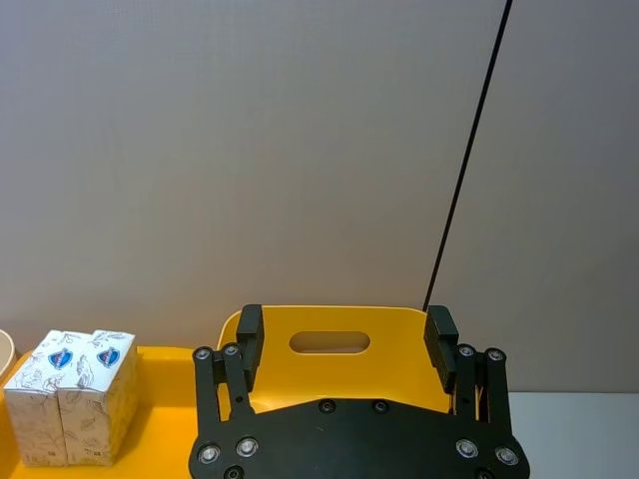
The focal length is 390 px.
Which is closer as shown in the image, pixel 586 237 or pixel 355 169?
pixel 355 169

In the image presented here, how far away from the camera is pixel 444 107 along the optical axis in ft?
0.945

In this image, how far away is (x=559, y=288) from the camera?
383mm

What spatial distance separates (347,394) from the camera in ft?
1.381

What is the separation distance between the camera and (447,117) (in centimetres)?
29.2

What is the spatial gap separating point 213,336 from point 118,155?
19.3 centimetres

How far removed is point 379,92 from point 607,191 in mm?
218

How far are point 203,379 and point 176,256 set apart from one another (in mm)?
224

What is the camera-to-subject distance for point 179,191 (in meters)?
0.310

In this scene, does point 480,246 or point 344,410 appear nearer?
point 344,410

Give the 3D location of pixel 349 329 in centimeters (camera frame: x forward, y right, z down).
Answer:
(38.5, 2.8, 8.9)

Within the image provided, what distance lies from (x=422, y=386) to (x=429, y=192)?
0.196 m

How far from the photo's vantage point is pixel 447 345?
15.0cm

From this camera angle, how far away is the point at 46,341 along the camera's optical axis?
0.319 m

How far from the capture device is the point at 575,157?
1.029 feet

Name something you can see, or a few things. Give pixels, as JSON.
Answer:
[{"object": "thin black cable", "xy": [462, 170]}]

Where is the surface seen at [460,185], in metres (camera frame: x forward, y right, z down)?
(0.322, 0.115, -0.044)

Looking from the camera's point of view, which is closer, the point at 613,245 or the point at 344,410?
the point at 344,410
